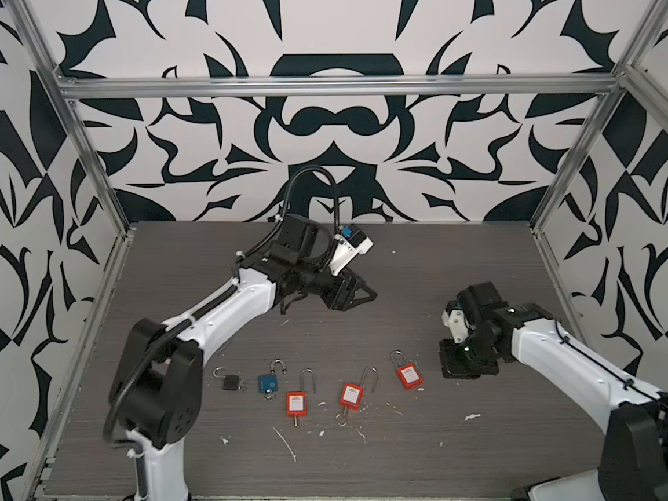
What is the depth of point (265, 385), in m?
0.923
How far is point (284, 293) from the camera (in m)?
0.686
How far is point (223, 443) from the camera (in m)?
0.859
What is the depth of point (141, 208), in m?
1.245
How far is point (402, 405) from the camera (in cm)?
91.8
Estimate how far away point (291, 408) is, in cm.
88.4
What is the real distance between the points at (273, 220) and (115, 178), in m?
0.439
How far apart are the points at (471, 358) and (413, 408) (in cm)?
21.5
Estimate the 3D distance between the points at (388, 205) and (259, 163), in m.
0.382
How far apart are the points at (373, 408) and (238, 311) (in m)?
0.452
